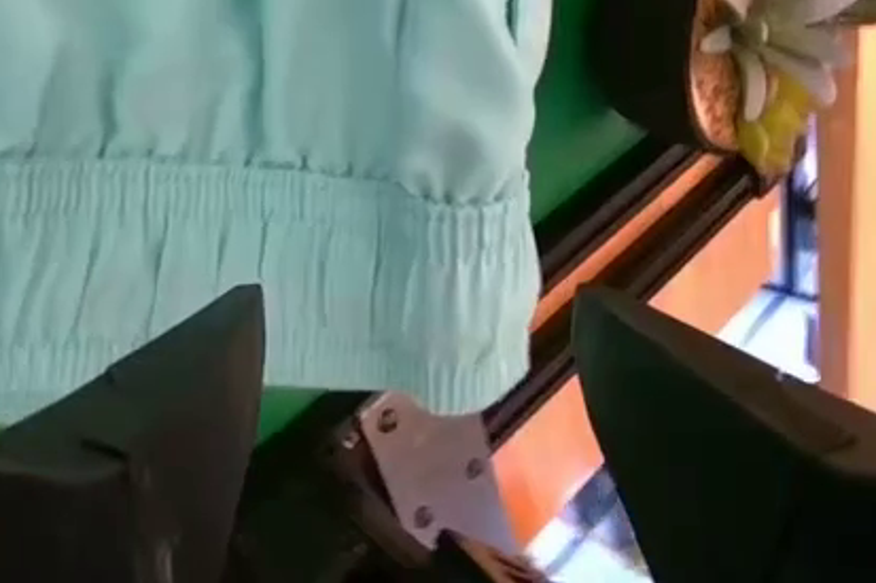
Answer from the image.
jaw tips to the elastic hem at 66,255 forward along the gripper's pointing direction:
72 mm
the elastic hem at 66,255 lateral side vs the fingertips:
Left
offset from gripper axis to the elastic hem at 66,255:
89 mm to the left; 22 mm down
